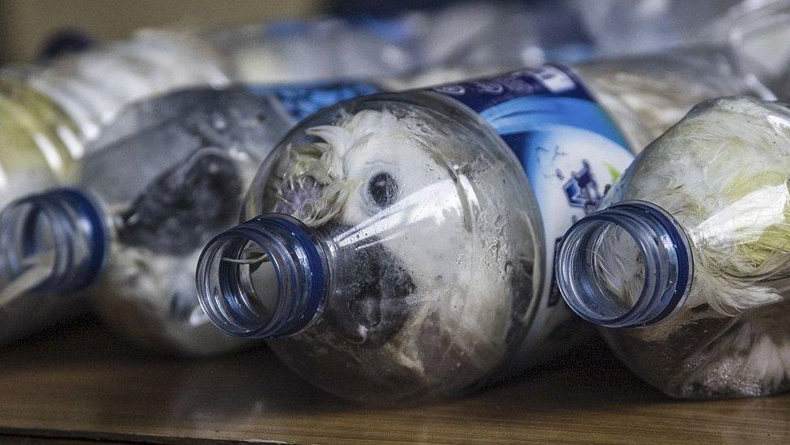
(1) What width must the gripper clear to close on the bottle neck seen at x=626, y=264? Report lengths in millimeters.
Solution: About 30 mm.
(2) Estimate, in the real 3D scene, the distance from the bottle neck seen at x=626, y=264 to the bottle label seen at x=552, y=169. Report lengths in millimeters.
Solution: About 51 mm.
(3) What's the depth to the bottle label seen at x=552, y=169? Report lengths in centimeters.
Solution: About 39.9 cm.
